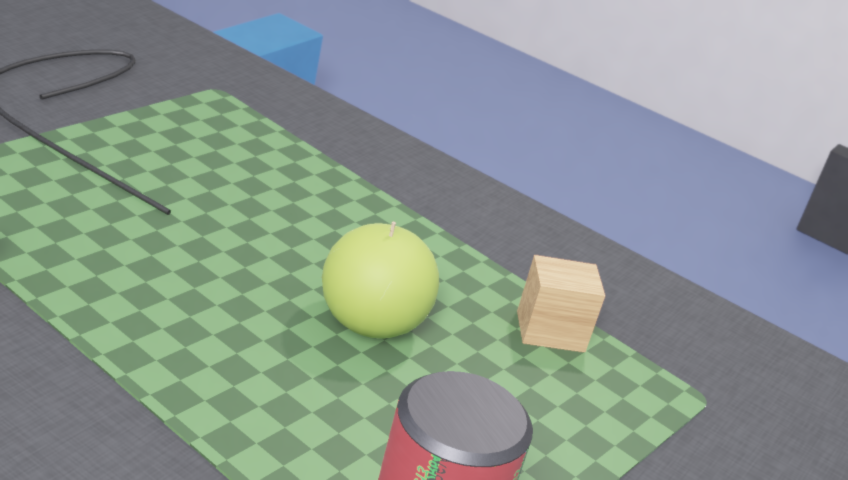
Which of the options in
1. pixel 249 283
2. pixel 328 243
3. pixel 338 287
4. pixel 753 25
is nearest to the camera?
pixel 338 287

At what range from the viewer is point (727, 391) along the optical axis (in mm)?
836

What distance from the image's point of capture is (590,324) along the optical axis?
824 mm

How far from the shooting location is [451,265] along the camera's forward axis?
896 millimetres

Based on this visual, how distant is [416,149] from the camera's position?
3.433 ft

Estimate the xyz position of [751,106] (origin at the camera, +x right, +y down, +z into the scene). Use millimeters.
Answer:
(852, -347, 3090)

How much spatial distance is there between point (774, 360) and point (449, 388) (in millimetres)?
396

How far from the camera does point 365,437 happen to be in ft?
2.345

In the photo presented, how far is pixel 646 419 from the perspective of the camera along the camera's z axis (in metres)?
0.787

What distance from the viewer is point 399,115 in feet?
9.516

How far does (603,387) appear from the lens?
0.806 meters

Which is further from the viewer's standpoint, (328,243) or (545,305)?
(328,243)

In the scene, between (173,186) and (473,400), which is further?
(173,186)

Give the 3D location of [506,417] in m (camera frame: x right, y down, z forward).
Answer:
(0.039, 0.084, 0.564)

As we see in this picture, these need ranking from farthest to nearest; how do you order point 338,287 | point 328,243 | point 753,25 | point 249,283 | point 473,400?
point 753,25 → point 328,243 → point 249,283 → point 338,287 → point 473,400

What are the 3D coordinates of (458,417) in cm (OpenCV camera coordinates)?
(1.6, 8.3, 55.7)

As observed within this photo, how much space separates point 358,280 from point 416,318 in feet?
0.157

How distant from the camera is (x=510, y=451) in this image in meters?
0.546

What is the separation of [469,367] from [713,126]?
8.258ft

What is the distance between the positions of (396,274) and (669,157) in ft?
7.751

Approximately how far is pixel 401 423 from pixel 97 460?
20.3 centimetres

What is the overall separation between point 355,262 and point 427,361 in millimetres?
86

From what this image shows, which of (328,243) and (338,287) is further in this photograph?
(328,243)
